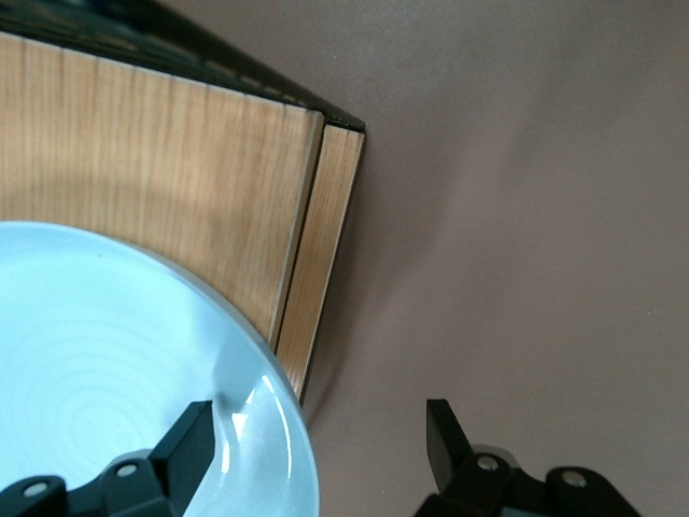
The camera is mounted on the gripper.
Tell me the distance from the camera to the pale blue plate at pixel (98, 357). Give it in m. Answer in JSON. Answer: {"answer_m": 0.158}
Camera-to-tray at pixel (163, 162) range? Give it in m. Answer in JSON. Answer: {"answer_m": 0.137}
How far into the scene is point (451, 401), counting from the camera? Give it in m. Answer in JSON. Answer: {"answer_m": 0.325}
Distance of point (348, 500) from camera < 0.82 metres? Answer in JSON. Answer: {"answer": true}
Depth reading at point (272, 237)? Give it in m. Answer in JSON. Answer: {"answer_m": 0.139}
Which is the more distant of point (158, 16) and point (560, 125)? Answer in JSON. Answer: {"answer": "point (560, 125)"}
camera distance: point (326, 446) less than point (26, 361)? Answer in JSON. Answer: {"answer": false}
